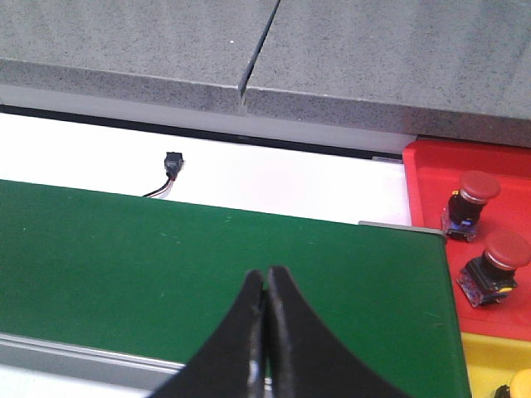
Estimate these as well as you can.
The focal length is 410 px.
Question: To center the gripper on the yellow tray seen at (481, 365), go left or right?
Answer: right

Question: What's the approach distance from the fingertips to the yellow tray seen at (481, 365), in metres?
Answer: ~0.184m

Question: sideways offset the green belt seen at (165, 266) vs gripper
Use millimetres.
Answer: left: 87mm

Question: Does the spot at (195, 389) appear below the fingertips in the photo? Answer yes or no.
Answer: yes

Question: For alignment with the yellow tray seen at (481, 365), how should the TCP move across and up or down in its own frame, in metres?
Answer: right: 0.185m, down: 0.196m

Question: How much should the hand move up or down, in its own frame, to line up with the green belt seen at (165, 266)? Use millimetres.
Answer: down: 111mm

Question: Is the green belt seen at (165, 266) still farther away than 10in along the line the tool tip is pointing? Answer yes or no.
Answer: no

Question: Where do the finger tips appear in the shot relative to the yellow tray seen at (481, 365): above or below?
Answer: above

